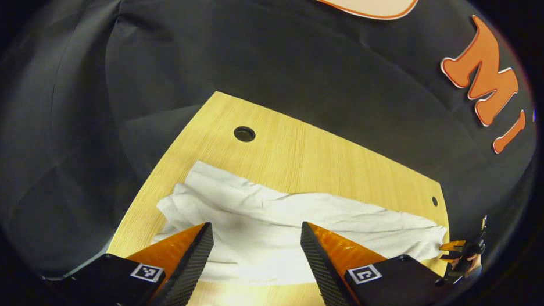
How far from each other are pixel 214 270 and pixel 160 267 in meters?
0.259

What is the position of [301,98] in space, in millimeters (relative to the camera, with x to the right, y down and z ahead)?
(88, -182, 520)

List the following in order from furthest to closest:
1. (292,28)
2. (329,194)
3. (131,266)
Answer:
(329,194) > (292,28) > (131,266)

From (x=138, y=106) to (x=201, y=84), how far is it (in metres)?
0.219

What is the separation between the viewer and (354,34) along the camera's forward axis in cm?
29.2

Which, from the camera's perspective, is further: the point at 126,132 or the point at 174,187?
the point at 126,132

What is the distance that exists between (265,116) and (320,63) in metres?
0.275

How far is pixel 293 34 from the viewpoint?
1.115 feet

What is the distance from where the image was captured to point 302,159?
0.518 meters

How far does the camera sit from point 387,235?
402mm

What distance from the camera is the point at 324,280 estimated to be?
0.081 metres

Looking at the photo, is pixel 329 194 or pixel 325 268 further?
pixel 329 194

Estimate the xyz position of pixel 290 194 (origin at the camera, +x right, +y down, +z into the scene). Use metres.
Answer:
(0.043, 0.106, 0.406)

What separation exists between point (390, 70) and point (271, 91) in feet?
1.131

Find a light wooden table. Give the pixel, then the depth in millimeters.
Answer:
(293, 149), 535 millimeters

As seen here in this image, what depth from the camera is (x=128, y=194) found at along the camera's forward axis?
0.600 metres

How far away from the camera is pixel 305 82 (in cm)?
46.3

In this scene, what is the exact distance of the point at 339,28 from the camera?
29.3 cm
